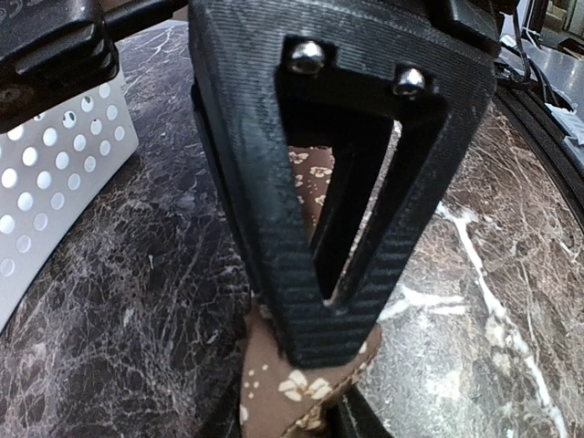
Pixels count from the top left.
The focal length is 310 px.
**Determine whether the brown floral cloth at (285, 401) is within 0.8 inches of the end-effector fingertips.
a) Yes
b) No**
b

